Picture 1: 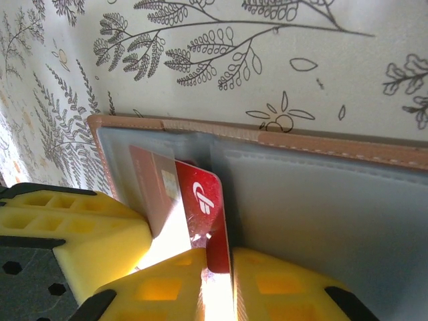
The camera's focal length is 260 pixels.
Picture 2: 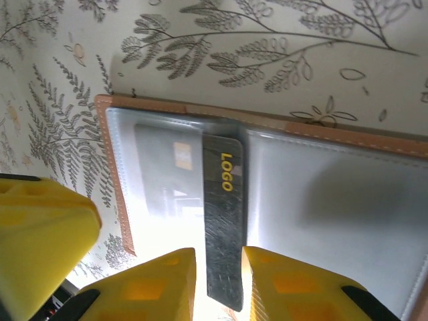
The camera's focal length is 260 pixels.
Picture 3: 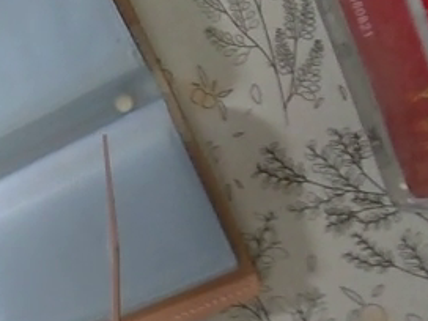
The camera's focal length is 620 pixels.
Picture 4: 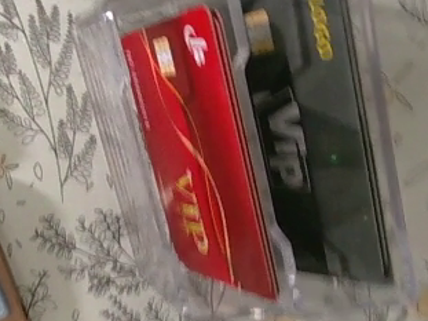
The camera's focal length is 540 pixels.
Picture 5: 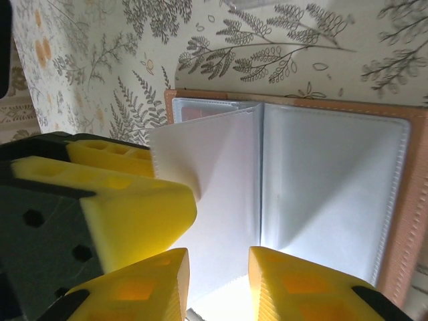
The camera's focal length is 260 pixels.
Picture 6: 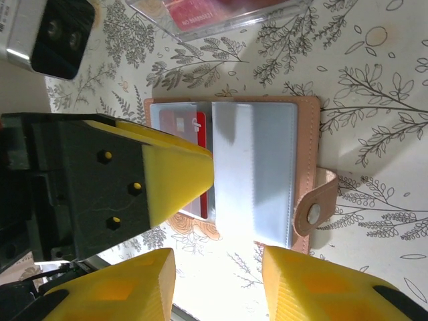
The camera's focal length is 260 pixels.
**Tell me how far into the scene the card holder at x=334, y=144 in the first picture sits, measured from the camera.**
I'd say 62 millimetres.

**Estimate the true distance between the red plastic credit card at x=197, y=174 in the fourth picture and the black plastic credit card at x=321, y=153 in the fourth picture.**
About 39 millimetres apart.

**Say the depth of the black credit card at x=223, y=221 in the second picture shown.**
Looks like 110 millimetres.

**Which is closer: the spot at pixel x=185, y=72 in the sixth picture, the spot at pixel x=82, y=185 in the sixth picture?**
The spot at pixel x=82, y=185 in the sixth picture, by the look of it.

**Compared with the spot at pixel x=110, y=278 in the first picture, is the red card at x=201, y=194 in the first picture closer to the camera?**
yep

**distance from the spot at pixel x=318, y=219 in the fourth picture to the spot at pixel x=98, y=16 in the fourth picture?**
Approximately 103 millimetres.

